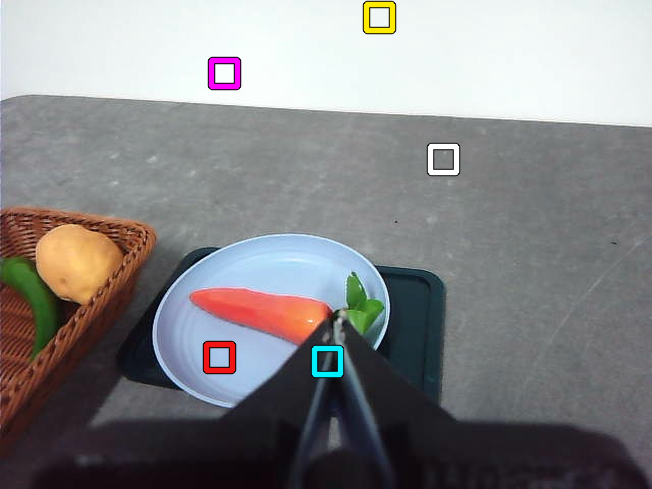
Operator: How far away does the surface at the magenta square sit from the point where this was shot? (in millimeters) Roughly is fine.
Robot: ~781mm
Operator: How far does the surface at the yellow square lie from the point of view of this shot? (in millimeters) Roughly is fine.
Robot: ~674mm
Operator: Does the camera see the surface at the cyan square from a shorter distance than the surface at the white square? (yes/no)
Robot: yes
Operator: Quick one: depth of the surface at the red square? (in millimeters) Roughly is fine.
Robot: ~385mm
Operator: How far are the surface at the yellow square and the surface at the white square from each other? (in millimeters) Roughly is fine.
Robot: ~233mm
